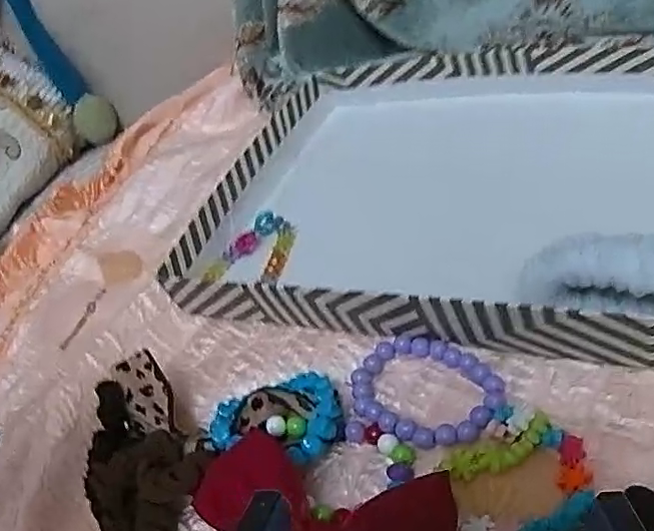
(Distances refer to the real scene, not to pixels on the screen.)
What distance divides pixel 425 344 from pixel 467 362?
24mm

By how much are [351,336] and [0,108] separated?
70.0 cm

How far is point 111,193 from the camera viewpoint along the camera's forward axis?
0.582 metres

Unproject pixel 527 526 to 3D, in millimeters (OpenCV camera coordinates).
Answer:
(71, 94, 200)

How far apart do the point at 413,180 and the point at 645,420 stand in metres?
0.223

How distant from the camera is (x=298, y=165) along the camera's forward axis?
1.524 feet

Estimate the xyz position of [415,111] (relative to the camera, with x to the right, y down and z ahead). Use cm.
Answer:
(6.3, -11.6, 45.1)

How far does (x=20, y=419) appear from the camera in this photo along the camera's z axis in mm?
348

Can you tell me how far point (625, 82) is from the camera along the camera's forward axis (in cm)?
36.4

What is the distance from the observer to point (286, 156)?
0.467m

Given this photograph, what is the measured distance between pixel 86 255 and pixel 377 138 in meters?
0.271

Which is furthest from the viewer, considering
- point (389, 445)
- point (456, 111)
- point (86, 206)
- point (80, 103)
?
point (80, 103)

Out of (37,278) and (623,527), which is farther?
(37,278)

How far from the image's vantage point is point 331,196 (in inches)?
16.44

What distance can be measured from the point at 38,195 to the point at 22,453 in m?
0.542

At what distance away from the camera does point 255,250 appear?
0.406 metres

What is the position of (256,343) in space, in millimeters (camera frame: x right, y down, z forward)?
(-40, 43, 344)

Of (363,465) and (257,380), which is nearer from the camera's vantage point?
(363,465)

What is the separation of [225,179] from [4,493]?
0.822 ft

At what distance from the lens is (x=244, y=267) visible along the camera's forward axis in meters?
0.399

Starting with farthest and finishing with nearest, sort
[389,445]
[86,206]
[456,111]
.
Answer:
[86,206], [456,111], [389,445]

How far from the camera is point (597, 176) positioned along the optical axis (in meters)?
0.328

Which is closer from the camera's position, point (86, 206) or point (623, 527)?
point (623, 527)
